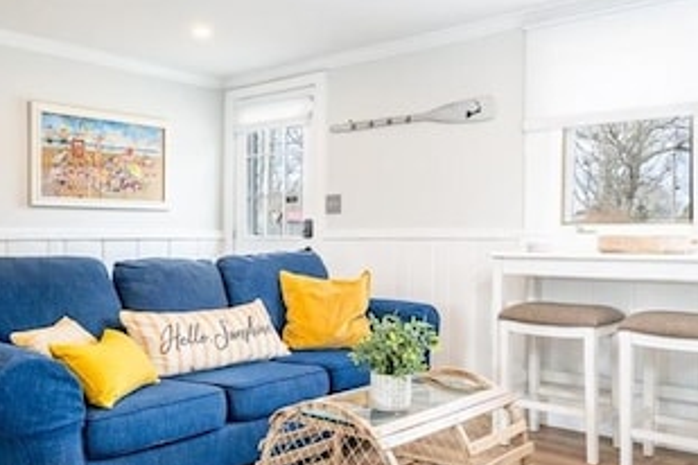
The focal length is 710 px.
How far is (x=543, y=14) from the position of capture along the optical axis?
384 cm

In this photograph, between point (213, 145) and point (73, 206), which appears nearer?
point (73, 206)

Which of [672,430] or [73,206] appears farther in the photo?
[73,206]

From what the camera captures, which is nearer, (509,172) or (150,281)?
(150,281)

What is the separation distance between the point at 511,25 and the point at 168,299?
2.39m

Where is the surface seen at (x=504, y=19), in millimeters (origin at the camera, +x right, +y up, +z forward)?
(858, 1179, 3997)

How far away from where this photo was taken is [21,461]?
2092 mm

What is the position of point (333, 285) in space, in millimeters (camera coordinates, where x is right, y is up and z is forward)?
(-87, -278, 3640)

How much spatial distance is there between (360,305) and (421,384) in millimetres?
904

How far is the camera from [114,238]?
4.74m

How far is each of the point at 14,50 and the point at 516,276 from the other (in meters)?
3.27

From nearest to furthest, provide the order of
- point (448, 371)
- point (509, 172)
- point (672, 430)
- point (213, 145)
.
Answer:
point (448, 371)
point (672, 430)
point (509, 172)
point (213, 145)

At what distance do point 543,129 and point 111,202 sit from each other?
2816mm

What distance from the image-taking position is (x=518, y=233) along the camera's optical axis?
3.93m

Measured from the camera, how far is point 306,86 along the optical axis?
4983 mm

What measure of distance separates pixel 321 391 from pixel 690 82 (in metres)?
2.26

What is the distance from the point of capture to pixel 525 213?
12.9 ft

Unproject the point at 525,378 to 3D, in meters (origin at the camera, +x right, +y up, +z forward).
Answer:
(0.97, -0.81, 3.91)

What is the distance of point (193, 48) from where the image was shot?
15.1ft

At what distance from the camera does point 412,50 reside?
174 inches

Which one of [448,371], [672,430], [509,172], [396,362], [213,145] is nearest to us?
[396,362]

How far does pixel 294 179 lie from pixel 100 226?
1.39m

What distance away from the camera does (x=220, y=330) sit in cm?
301
